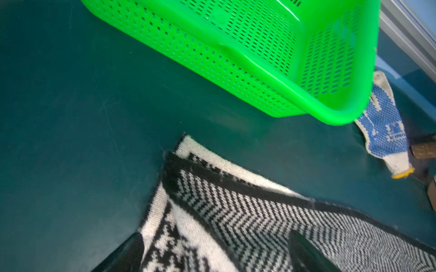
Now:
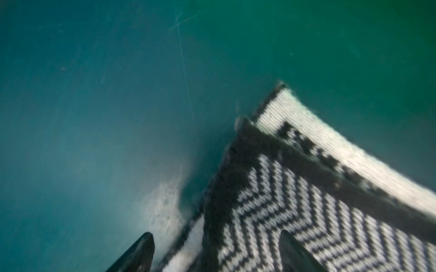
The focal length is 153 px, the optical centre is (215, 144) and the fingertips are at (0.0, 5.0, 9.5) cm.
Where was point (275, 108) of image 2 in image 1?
[183, 146]
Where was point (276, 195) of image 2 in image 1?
[193, 192]
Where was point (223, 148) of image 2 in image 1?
[159, 168]
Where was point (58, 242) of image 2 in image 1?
out of view
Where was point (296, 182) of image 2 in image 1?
[201, 182]
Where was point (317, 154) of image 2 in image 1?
[209, 167]
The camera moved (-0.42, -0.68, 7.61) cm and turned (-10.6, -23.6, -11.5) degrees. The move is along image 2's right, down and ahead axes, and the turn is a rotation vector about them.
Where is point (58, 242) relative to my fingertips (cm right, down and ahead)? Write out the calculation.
Match in image 1: out of view, so can't triangulate
Depth by eye ≈ 13.3 cm
Right of the camera ≈ -13.9 cm
Down from the camera ≈ 8.0 cm
From the fingertips = (right, down, depth) - fingertips = (-13.9, 8.0, 13.3) - (0.0, 5.0, 9.5) = (-13.9, 3.0, 3.8) cm
Would the fingertips close on that exact spot? no
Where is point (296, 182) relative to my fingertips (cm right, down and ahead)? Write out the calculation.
Match in image 1: (201, 182)
Lens distortion: small
With the camera's turn undone = (201, 182) rotated by (10.6, 23.6, 11.5) degrees = (260, 157)
Shift in x = 260 - 296 = -36 px
Pixels from centre = 260 - 215 = 45 px
Depth = (focal length * move right - pixels from centre * move ahead) / shift = (153 * (-0.42) - 45 * 7.61) / (-36) = (-64.26 - 342.45) / (-36) = -406.71 / (-36) = 11.3 cm
Right of the camera ≈ 6.0 cm
Down from the camera ≈ 2.6 cm
From the fingertips = (right, down, depth) - fingertips = (6.0, 2.6, 11.3) - (0.0, 5.0, 9.5) = (6.0, -2.4, 1.8) cm
Would the fingertips close on that exact spot? no
